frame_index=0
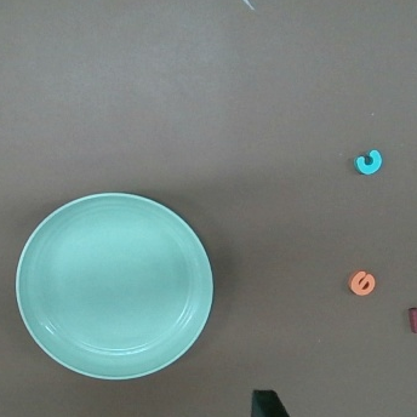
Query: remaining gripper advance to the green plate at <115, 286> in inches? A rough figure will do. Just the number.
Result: 13
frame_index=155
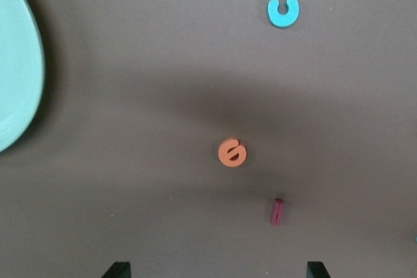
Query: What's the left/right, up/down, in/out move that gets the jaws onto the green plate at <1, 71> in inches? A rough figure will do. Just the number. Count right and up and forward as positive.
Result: (-7, 5, 4)
